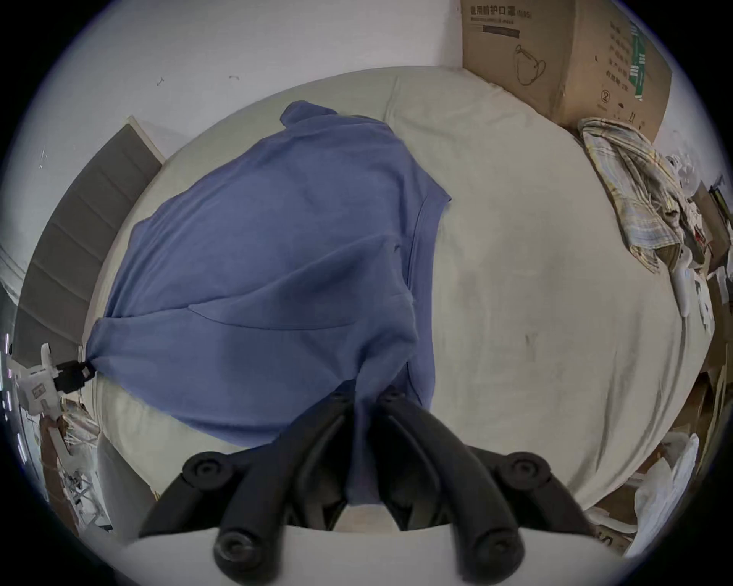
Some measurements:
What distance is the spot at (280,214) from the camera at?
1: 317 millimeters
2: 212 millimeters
2: 212 millimeters
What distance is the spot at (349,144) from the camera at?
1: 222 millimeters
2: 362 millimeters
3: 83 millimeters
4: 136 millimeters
1: 222 millimeters
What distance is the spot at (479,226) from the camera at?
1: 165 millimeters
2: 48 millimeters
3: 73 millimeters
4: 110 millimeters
1: 165 millimeters
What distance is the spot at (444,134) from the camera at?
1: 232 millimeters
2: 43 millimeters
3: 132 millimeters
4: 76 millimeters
1: 232 millimeters
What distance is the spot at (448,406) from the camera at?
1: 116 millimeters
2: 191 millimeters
1: 116 millimeters
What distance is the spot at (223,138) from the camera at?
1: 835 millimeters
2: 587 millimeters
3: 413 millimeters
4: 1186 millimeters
3: 413 millimeters
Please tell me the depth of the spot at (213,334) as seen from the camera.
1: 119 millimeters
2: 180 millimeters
2: 180 millimeters
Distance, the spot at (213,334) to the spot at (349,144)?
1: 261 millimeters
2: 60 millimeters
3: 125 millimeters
1: 261 millimeters
